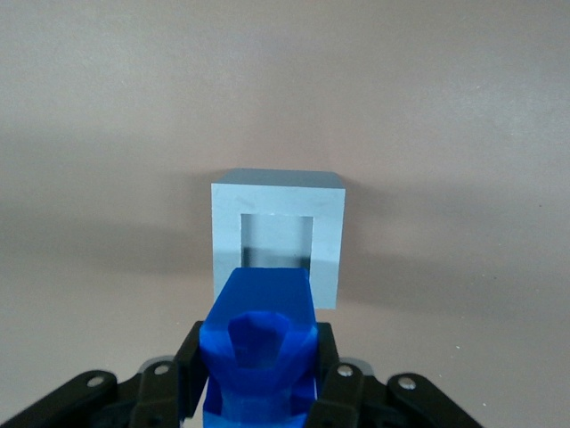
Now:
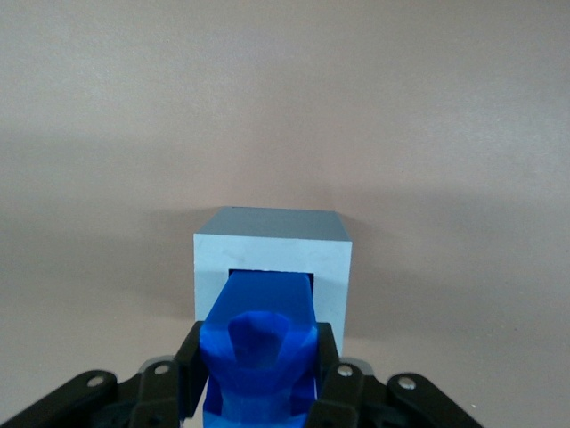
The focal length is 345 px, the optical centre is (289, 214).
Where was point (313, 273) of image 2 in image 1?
[313, 216]
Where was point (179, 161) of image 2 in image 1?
[194, 128]
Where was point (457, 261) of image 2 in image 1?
[442, 216]
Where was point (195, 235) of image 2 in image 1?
[212, 185]
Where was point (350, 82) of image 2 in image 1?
[345, 54]
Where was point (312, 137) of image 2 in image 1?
[311, 105]
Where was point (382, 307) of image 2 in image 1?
[375, 258]
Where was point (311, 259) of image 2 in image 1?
[310, 205]
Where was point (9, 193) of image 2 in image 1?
[45, 158]
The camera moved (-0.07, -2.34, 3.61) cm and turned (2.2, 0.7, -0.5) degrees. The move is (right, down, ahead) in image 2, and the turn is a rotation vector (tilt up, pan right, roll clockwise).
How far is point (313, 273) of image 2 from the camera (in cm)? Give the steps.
Same point in image 1: (313, 216)
Lens distortion: small
Corrected for the turn = (313, 216) rotated by (-2.2, -0.7, 0.5) degrees = (309, 229)
Parallax in y = 229 - 273 = -44 px
Pixels from centre = 229 - 214 = 15 px
Depth = (focal length * move down - pixels from centre * move ahead) / parallax = (345 * (-2.34) - 15 * 3.61) / (-44) = (-807.3 - 54.15) / (-44) = -861.45 / (-44) = 19.6 cm
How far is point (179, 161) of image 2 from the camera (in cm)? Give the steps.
Same point in image 1: (194, 128)
Lens distortion: small
Corrected for the turn = (194, 128) rotated by (-2.2, -0.7, 0.5) degrees = (191, 141)
Parallax in y = 141 - 161 = -20 px
Pixels from centre = 141 - 214 = -73 px
Depth = (focal length * move down - pixels from centre * move ahead) / parallax = (345 * (-2.34) - (-73) * 3.61) / (-20) = (-807.3 - (-263.53)) / (-20) = -543.77 / (-20) = 27.2 cm
